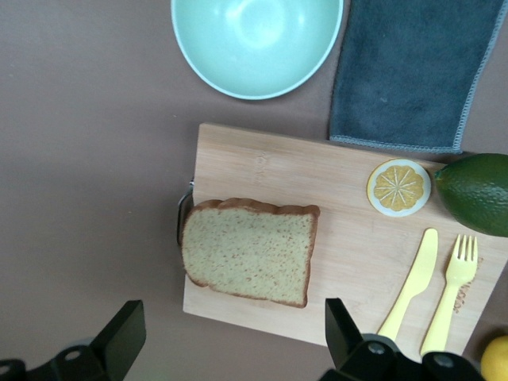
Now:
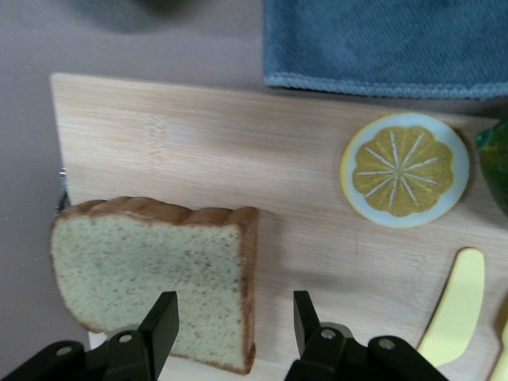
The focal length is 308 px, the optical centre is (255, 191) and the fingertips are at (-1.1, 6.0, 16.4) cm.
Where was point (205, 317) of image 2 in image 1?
[283, 270]
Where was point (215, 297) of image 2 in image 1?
[291, 257]
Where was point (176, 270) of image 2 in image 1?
[270, 241]
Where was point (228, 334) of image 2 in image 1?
[296, 281]
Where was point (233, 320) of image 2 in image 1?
[300, 271]
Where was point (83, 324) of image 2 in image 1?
[194, 280]
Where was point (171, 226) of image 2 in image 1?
[271, 215]
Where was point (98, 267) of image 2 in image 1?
[216, 241]
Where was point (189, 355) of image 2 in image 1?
[267, 297]
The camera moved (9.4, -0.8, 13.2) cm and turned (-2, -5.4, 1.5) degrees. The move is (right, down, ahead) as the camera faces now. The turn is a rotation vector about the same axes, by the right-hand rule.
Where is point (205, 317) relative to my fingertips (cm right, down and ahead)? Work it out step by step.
Match in image 1: (283, 270)
Lens distortion: small
Without the rotation = (283, 270) rotated by (2, 5.4, -1.5) degrees = (314, 258)
Parallax in x = 314 − 205 = 109 px
Pixels from centre = 314 − 255 = 59 px
Depth = (focal length × move right − pixels from centre × move ahead) / parallax = (308 × 9.4 − 59 × 13.2) / 109 = (2895.2 − 778.8) / 109 = 2116.4 / 109 = 19.4 cm
Right of the camera = (x − centre x) × depth / focal length = (205 − 255) × 19.4 / 308 = -3.1 cm
Down from the camera = (y − centre y) × depth / focal length = (317 − 191) × 19.4 / 308 = 7.9 cm
From the fingertips = (right, down, depth) − fingertips = (-3.1, 7.9, 19.4) − (-1.1, 6.0, 16.4) = (-2.0, 1.9, 3.0) cm
Would closing now pinch that exact spot? no
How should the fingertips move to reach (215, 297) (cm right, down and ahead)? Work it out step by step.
Match in image 1: (291, 257)
Lens distortion: small
Without the rotation = (291, 257) rotated by (2, 5.4, -1.5) degrees = (322, 245)
Parallax in x = 322 − 215 = 107 px
Pixels from centre = 322 − 255 = 67 px
Depth = (focal length × move right − pixels from centre × move ahead) / parallax = (308 × 9.4 − 67 × 13.2) / 107 = (2895.2 − 884.4) / 107 = 2010.8 / 107 = 18.8 cm
Right of the camera = (x − centre x) × depth / focal length = (215 − 255) × 18.8 / 308 = -2.4 cm
Down from the camera = (y − centre y) × depth / focal length = (297 − 191) × 18.8 / 308 = 6.5 cm
From the fingertips = (right, down, depth) − fingertips = (-2.4, 6.5, 18.8) − (-1.1, 6.0, 16.4) = (-1.3, 0.5, 2.4) cm
Would closing now pinch that exact spot? no
